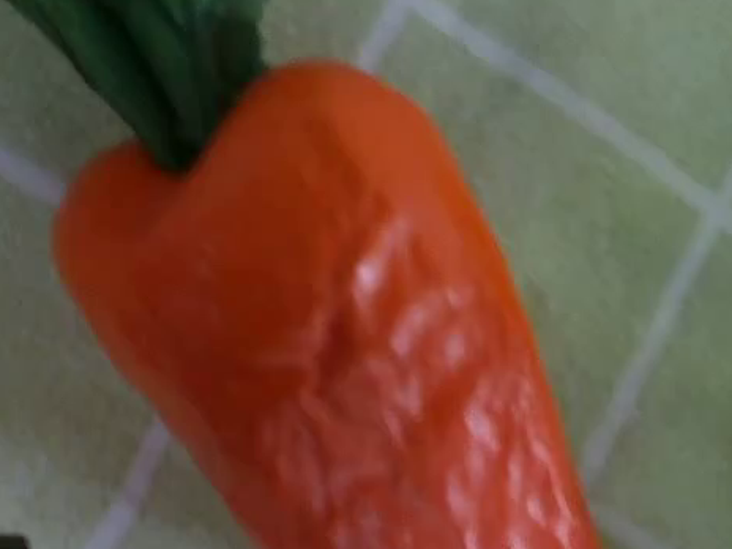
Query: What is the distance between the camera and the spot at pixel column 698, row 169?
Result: 7.0 inches
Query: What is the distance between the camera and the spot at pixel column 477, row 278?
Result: 5.3 inches
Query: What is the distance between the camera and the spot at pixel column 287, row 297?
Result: 5.0 inches
